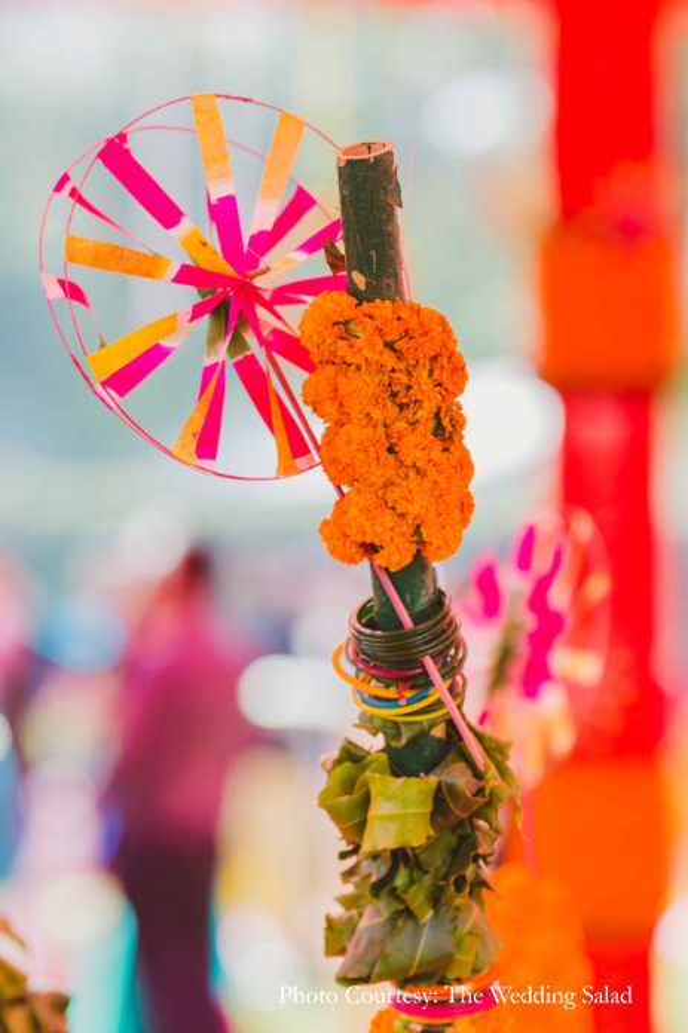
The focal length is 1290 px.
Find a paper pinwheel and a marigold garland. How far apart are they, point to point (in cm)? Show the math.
Paper pinwheel: at (214, 278), depth ≈ 85.6 cm
Marigold garland: at (390, 428), depth ≈ 81.0 cm
Difference across the image ≈ 15.4 cm
Depth difference = 85.6 - 81.0 = 4.6 cm
Total distance = √(difference across the image² + depth difference²) = √(15.4² + 4.6²) = 16.1 cm
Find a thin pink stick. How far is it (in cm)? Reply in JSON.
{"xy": [428, 665], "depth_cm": 83.5}
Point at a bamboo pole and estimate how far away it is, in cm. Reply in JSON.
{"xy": [382, 283], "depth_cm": 82.3}
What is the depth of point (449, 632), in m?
0.854
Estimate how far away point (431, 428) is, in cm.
82.5
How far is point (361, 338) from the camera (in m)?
0.798
